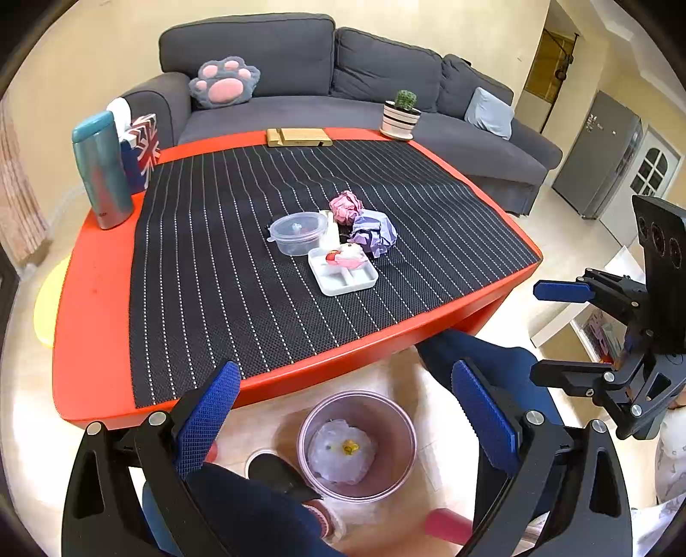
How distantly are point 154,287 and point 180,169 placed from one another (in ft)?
0.87

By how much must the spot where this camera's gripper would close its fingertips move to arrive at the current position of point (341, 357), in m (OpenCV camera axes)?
(-0.003, 0.020, 0.080)

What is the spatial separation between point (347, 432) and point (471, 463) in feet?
1.25

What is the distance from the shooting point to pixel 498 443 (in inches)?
2.53

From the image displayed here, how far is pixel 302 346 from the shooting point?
0.21 m

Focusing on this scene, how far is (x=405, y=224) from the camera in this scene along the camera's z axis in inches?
13.41

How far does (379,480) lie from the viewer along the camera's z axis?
425mm

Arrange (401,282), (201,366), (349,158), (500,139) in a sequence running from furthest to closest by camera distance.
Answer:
(500,139), (349,158), (401,282), (201,366)

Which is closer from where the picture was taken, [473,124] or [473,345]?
[473,345]

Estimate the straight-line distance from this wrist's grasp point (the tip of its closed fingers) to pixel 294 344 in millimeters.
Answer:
88

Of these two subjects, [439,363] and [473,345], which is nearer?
[473,345]

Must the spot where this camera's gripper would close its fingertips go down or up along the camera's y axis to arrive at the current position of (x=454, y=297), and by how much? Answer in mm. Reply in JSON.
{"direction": "up", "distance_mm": 27}

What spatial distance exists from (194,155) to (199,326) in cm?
37.9

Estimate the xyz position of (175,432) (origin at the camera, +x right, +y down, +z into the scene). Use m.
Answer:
(-0.053, 0.044, 0.060)

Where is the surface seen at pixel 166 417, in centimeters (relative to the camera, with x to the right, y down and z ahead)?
(-5.9, 4.2, 6.4)

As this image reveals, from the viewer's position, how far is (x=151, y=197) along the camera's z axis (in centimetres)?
29.7

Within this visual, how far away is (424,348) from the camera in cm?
56.9

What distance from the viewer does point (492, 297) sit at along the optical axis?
309 mm

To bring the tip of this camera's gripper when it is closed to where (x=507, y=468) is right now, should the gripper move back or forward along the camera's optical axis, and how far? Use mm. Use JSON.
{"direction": "back", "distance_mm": 75}

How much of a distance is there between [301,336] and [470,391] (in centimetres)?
14.9

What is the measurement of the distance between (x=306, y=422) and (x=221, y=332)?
27.4 cm

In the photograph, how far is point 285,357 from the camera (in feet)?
0.65

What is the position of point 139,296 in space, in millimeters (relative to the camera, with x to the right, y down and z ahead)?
(-204, 7, 203)

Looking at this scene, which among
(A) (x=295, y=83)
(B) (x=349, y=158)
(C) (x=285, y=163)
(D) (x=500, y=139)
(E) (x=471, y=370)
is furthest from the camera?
(D) (x=500, y=139)

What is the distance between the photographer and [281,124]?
0.63 m

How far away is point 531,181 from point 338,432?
5.628 ft

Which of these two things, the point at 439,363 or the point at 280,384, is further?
the point at 439,363
